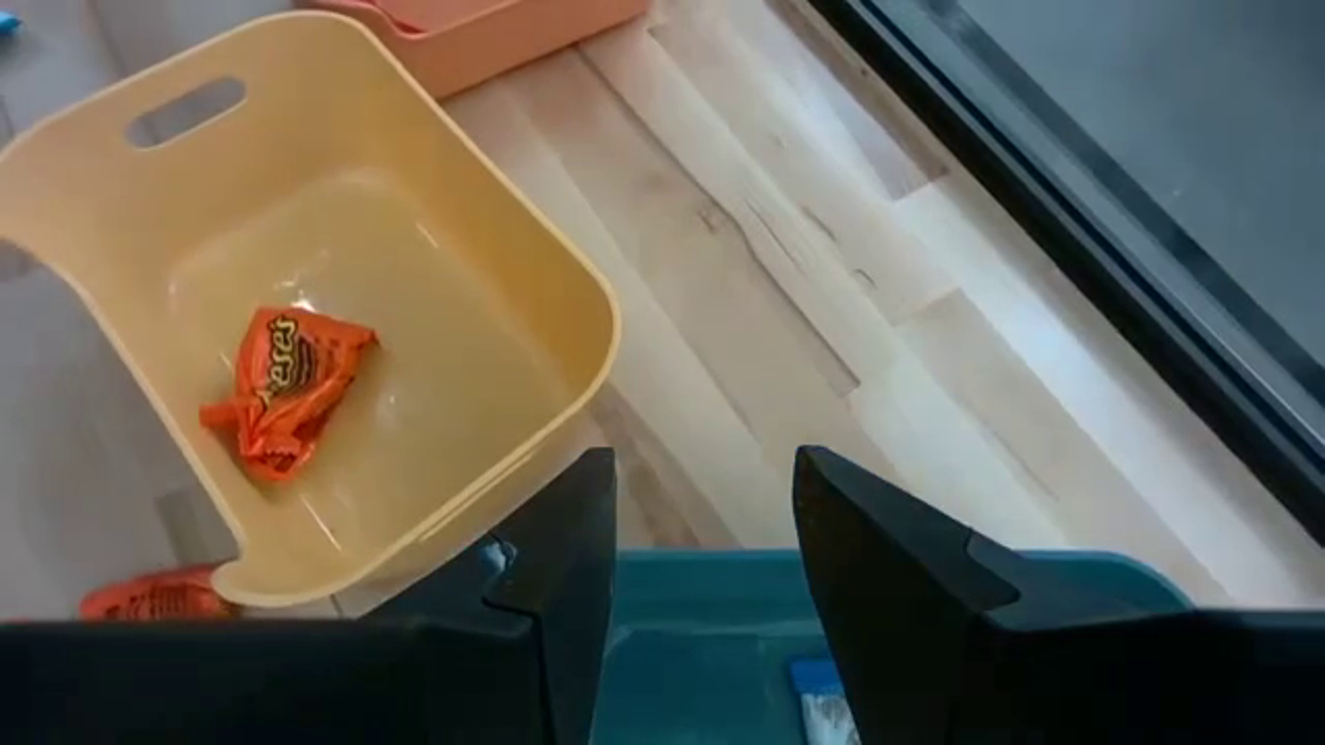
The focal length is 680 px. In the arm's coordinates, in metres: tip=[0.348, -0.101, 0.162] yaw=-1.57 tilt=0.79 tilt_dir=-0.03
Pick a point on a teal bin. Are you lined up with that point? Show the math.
Teal bin: at (694, 659)
Going straight down, the gripper lands at: (687, 568)
Error right in the picture ≈ 0.007 m
Error up in the picture ≈ -0.022 m
Picture right, in the arm's axes = (cos(yaw), sin(yaw)) = (cos(-1.57), sin(-1.57)) = (0.001, -1.000)
Picture up, in the arm's axes = (-sin(yaw), cos(yaw)) = (1.000, 0.001)
Move = error right × picture right + error up × picture up = 0.007 × (0.001, -1.000) + (-0.022) × (1.000, 0.001) = (-0.022, -0.007) m
Target = tip + move = (0.348, -0.101) + (-0.022, -0.007) = (0.326, -0.108) m
Length of the move = √((-0.022)² + (-0.007)²) = 0.023 m
Lined up (within 0.02 m)? 0.023 ≥ 0.02, so no
